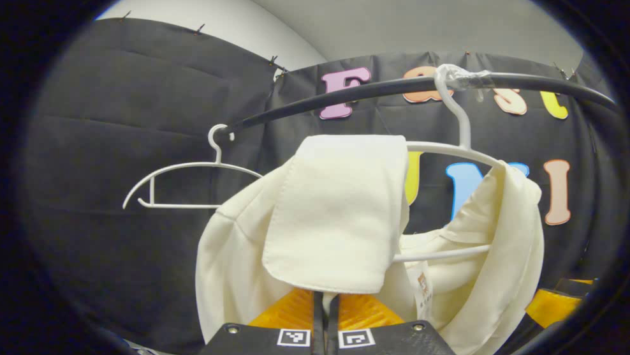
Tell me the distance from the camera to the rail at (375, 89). about 19.7 centimeters
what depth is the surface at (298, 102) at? about 26.6 centimeters
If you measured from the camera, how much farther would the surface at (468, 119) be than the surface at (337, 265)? about 4.7 centimeters
